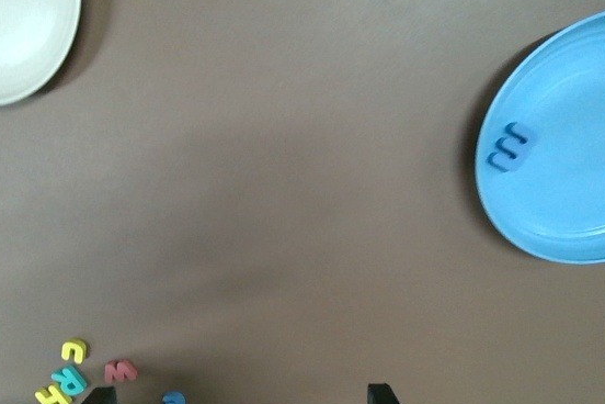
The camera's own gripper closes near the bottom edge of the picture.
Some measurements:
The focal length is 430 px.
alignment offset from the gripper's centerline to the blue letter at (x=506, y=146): 20.5 centimeters to the right / 11.2 centimeters up
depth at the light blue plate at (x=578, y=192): 36.1 centimeters
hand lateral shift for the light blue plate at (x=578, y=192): 27.6 centimeters to the right
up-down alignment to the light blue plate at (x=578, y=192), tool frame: 7.4 centimeters up
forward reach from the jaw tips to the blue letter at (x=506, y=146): 19.3 centimeters
